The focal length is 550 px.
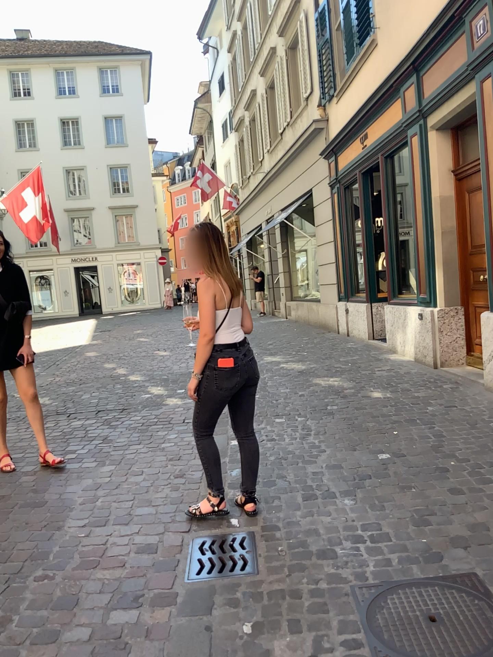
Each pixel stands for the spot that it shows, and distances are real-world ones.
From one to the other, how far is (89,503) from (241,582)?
1.28 metres

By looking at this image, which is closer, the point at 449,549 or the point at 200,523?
the point at 449,549

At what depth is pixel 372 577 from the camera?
2.25 metres

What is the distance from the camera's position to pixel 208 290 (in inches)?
111

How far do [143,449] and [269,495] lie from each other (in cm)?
132

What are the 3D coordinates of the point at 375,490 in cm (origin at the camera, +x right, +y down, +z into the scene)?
(72, 92, 308)

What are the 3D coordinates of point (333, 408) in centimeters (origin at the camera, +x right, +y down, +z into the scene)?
(77, 73, 489)

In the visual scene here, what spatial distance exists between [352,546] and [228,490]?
94 cm

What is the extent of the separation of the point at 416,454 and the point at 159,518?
1.71 metres

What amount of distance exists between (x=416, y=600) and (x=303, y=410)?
112 inches

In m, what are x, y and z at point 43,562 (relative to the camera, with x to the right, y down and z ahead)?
(-0.95, 1.10, 2.56)

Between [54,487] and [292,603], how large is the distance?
197cm

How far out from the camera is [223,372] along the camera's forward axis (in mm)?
2779

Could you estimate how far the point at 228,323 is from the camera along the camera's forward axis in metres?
2.77

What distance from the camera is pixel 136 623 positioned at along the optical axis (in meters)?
2.07

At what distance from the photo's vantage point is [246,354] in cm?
288

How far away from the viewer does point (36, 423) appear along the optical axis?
3852 millimetres

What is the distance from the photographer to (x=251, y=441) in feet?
9.66

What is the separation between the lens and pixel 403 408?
4668 millimetres
